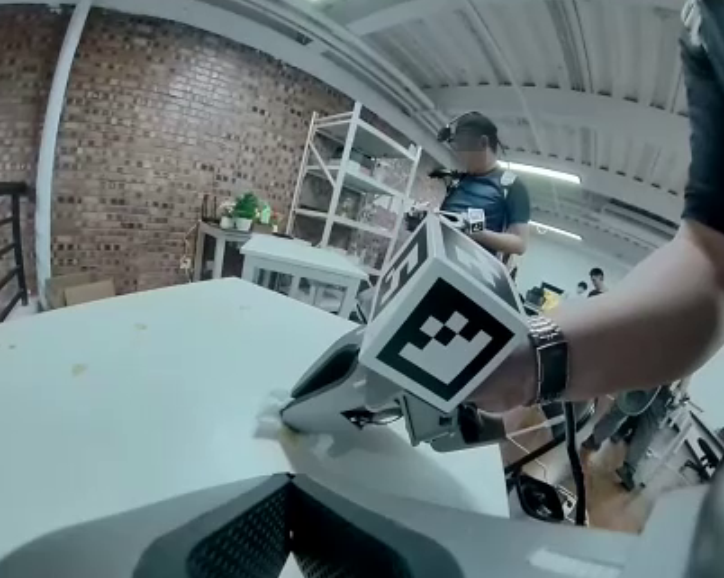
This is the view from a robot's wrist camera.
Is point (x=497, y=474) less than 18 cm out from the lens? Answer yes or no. No.
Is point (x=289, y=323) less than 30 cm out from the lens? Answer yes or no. No.
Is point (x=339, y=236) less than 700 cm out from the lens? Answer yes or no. Yes.
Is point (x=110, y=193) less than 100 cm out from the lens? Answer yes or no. No.
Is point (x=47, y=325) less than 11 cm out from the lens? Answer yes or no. No.
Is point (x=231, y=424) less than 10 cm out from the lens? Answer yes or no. No.
